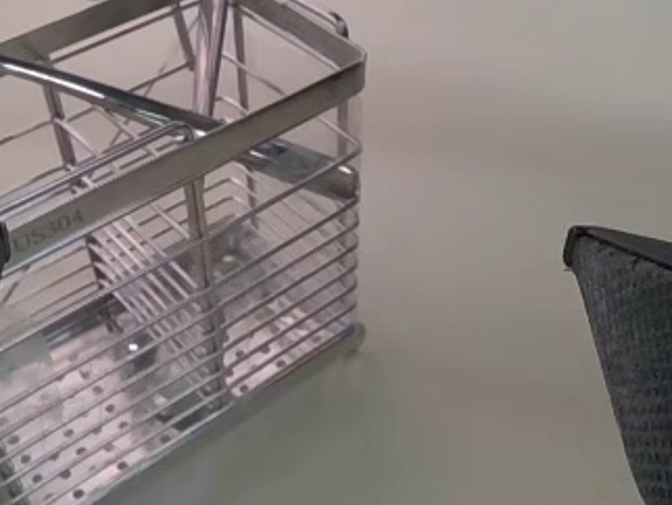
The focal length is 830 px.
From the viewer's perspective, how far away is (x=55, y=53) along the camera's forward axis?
0.258 meters

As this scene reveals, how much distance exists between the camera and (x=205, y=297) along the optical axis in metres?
0.261

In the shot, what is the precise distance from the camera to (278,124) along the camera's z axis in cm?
22.3

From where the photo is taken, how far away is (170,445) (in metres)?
0.288

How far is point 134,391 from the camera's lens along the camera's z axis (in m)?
0.290

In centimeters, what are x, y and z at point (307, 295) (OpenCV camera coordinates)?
(-1.1, 1.4, 28.7)

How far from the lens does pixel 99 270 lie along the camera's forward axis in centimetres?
32.1

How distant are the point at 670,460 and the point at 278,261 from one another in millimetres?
213

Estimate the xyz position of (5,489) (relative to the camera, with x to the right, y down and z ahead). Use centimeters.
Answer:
(-10.0, 7.2, 24.2)

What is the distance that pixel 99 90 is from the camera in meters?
0.239

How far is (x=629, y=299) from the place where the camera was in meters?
0.092

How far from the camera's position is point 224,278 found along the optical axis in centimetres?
25.6

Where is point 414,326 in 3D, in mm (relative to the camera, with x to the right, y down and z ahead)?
(29, 29, 337)
